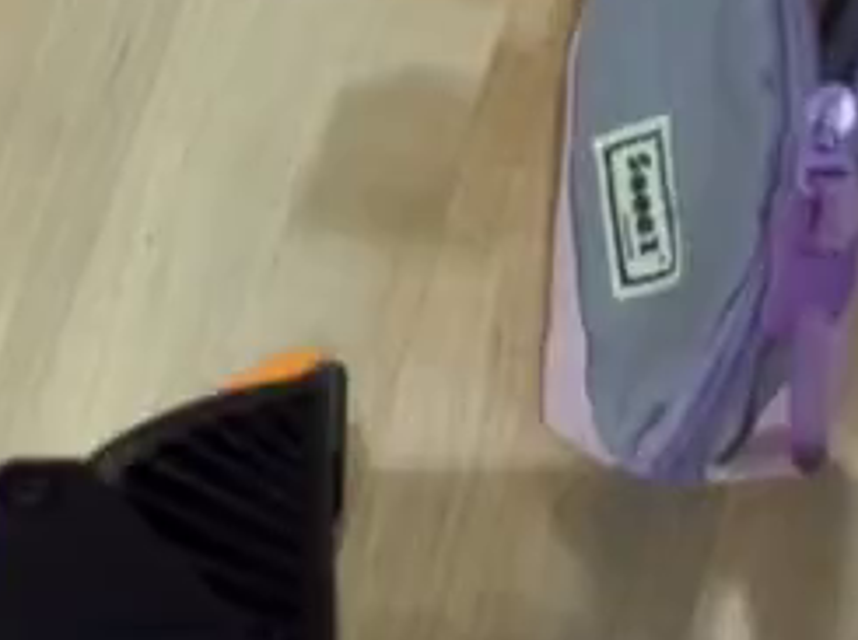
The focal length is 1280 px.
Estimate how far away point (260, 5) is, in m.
0.369
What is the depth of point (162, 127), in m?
0.364
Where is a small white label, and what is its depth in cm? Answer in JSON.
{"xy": [632, 152], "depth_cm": 29.0}
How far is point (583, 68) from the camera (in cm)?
31.3
